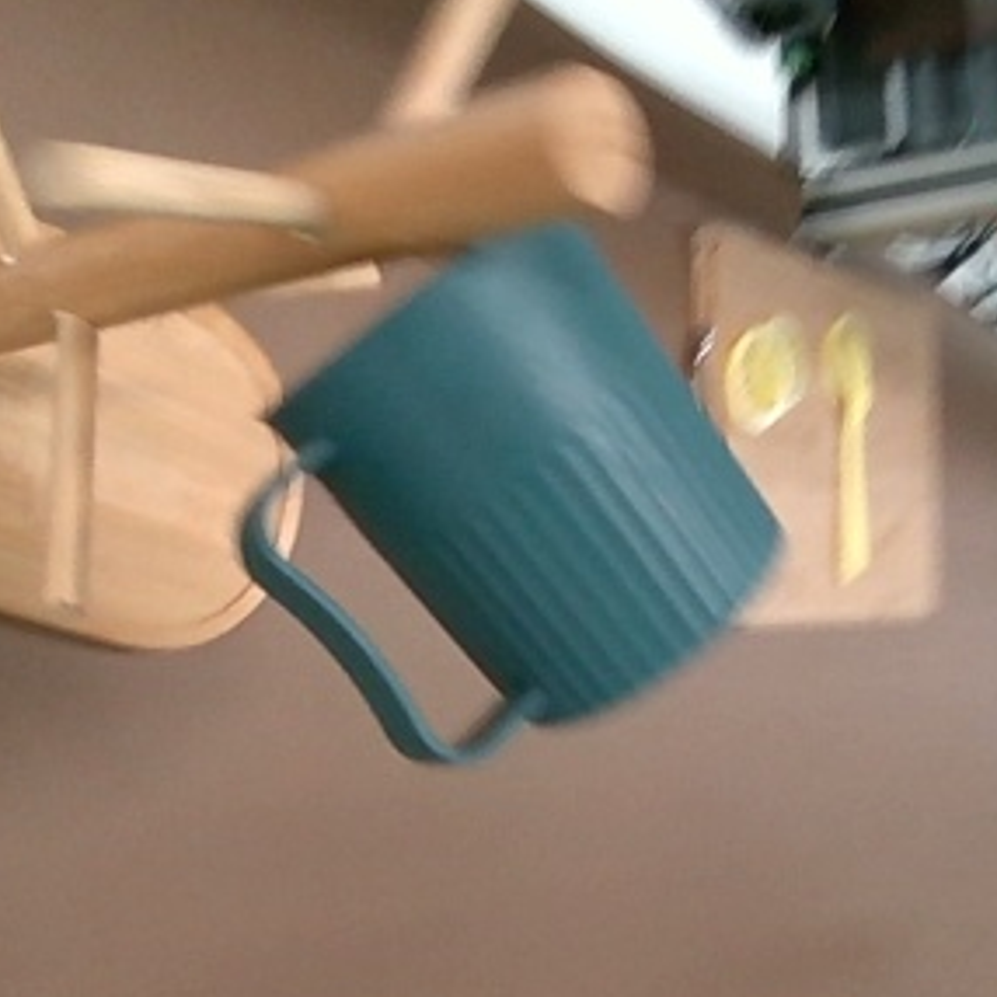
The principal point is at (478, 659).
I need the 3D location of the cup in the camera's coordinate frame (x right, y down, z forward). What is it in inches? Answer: (0.3, -1.5, 9.6)
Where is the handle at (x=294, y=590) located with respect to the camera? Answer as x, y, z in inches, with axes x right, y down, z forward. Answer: (-1.5, -0.6, 11.2)
